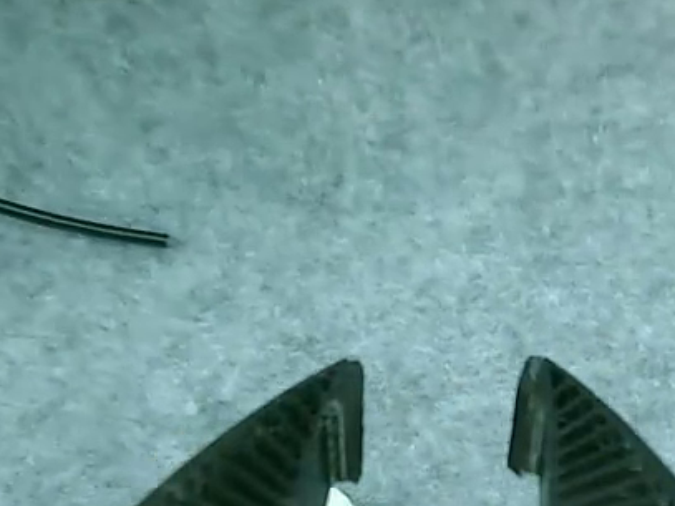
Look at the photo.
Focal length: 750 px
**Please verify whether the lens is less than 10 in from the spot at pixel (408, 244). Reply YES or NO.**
YES.

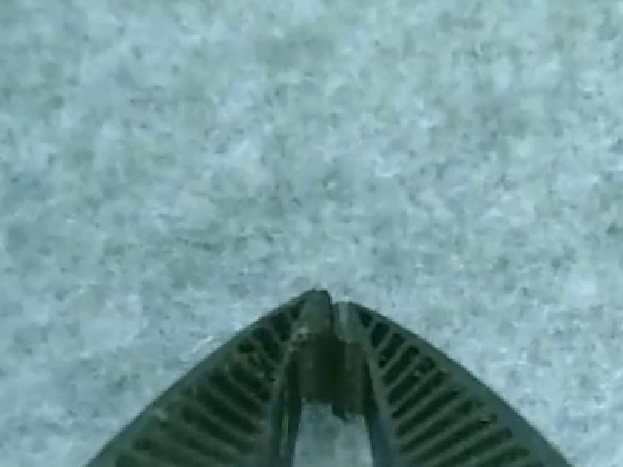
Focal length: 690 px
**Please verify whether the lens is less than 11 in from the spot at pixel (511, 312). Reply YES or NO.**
YES.

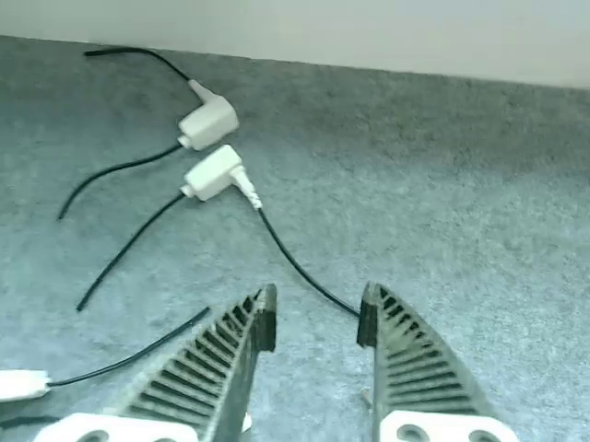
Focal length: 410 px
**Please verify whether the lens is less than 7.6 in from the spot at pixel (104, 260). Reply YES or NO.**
NO.

